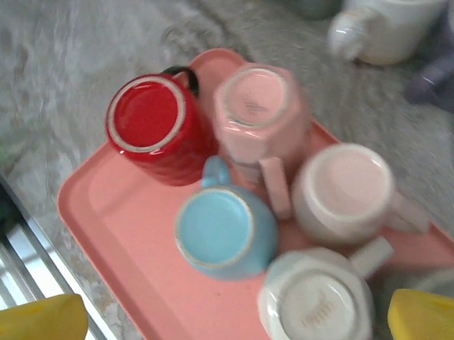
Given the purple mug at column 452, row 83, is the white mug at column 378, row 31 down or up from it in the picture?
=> Up.
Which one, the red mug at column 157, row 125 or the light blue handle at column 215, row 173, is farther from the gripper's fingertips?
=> The red mug.
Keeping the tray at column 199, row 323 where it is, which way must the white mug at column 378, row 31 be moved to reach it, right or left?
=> Left.
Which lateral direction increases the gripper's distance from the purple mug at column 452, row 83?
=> Left.
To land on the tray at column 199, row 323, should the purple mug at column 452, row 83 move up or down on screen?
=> Down.
